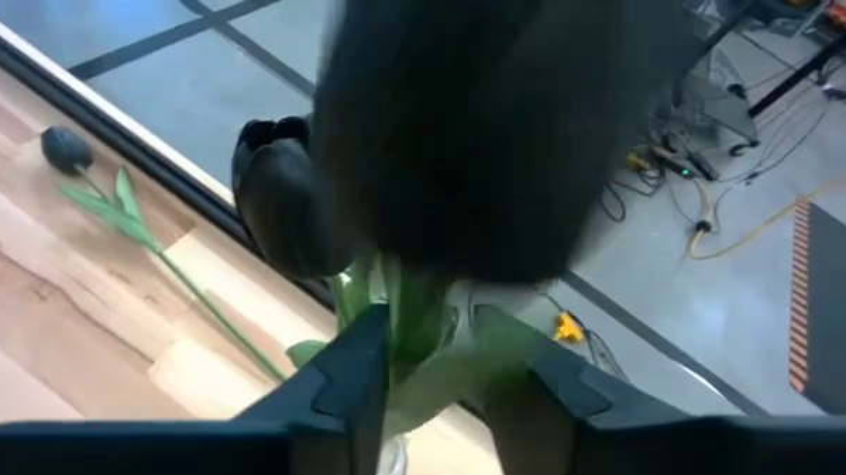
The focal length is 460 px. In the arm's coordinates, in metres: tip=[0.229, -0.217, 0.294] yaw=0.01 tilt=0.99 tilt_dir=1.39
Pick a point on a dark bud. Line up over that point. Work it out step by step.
Dark bud: at (66, 150)
Spot straight below the gripper: (441, 326)
Gap right in the image ≈ -0.243 m
Gap up in the image ≈ 0.254 m
Image right, in the arm's axes = (cos(yaw), sin(yaw)) = (cos(0.01), sin(0.01)) = (1.000, 0.010)
Image up, in the arm's axes = (-sin(yaw), cos(yaw)) = (-0.010, 1.000)
Move = gap right * image right + gap up * image up = -0.243 * (1.000, 0.010) + 0.254 * (-0.010, 1.000) = (-0.246, 0.252) m
New position = tip + move = (0.229, -0.217) + (-0.246, 0.252) = (-0.017, 0.035) m
Length of the move = sqrt((-0.246)^2 + 0.252^2) = 0.352 m
Lined up before moving (within 0.02 m)? 0.352 >= 0.02, so no
